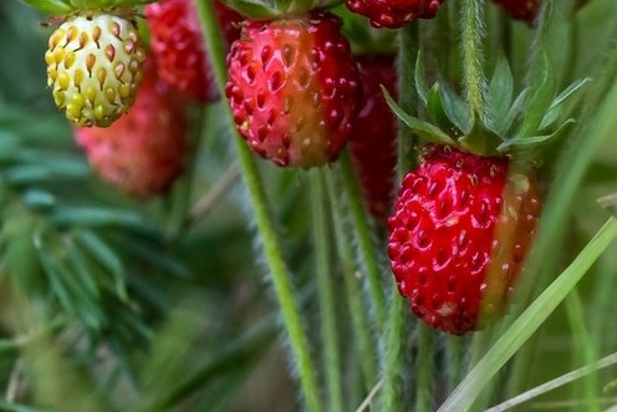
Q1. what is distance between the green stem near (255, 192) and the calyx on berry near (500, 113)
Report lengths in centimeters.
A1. 2.8 cm

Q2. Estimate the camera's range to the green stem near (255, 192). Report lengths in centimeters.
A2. 19.5 cm

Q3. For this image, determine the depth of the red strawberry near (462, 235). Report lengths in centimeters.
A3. 17.3 cm

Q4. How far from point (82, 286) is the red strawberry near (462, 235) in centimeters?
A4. 6.5 cm

